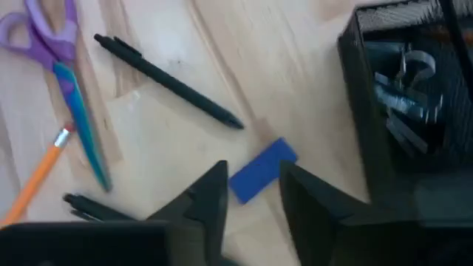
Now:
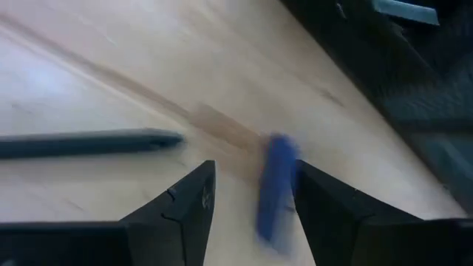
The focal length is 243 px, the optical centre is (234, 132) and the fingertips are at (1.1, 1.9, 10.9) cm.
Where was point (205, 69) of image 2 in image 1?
[279, 101]
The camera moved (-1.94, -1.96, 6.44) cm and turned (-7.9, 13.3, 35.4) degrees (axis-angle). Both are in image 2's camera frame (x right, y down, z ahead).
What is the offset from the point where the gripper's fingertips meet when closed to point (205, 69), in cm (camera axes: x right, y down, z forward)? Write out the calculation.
Match in image 1: (279, 101)
Lens distortion: small
Without the rotation = (279, 101) rotated by (7.9, -13.3, -35.4) degrees = (189, 64)
Parallax in x = 189 - 205 = -16 px
Pixels from centre = 189 - 234 = -45 px
Depth = (focal length * move right - pixels from centre * move ahead) / parallax = (243 * (-1.94) - (-45) * 6.44) / (-16) = (-471.42 - (-289.8)) / (-16) = -181.62 / (-16) = 11.4 cm
Right of the camera = (x - centre x) * depth / focal length = (205 - 234) * 11.4 / 243 = -1.4 cm
Down from the camera = (y - centre y) * depth / focal length = (69 - 132) * 11.4 / 243 = -3.0 cm
Offset = (right, down, depth) - fingertips = (-1.4, -3.0, 11.4) - (1.1, 1.9, 10.9) = (-2.5, -4.9, 0.5) cm
Is that point where the fingertips would close? no
